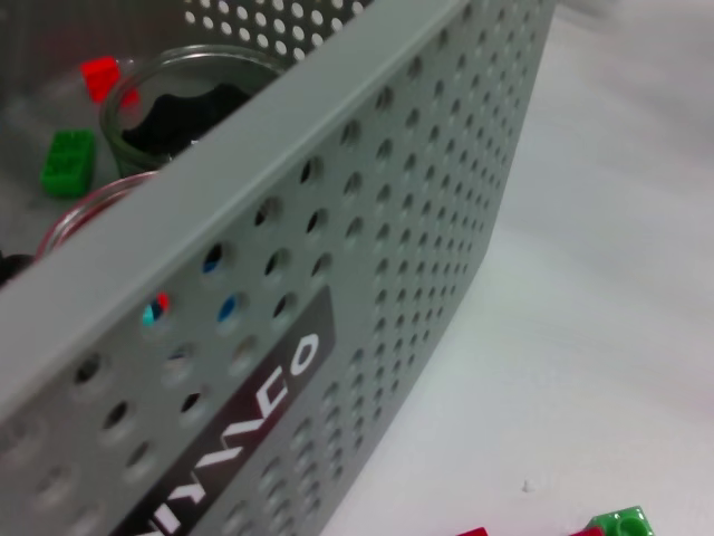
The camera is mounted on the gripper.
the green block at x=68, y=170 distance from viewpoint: 29 cm
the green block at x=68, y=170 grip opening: 2 cm
